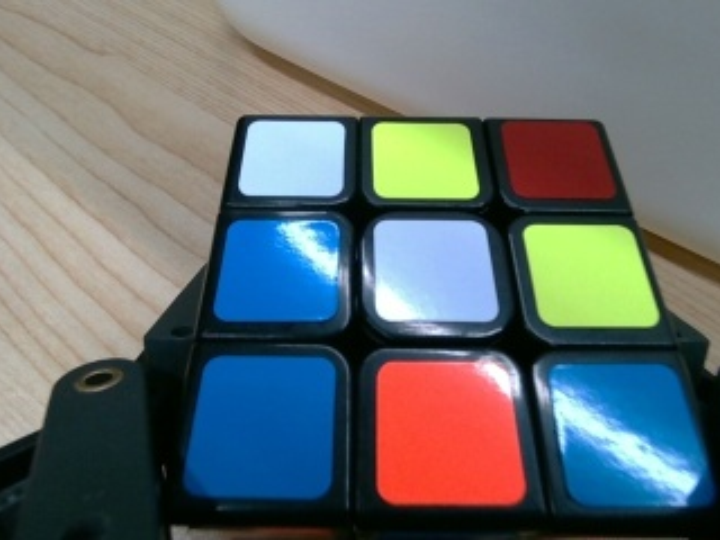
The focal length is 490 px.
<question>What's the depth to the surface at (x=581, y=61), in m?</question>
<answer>~0.097 metres.</answer>
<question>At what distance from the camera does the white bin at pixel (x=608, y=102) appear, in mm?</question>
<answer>~100 millimetres.</answer>
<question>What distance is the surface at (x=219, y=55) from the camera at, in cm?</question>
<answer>~16.9 centimetres.</answer>
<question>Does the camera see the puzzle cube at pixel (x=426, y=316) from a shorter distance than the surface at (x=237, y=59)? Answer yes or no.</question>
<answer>Yes.</answer>
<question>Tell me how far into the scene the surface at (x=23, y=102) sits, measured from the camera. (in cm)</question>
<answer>~15.6 centimetres.</answer>
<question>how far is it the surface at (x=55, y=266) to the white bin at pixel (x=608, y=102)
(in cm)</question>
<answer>~13.6 centimetres.</answer>
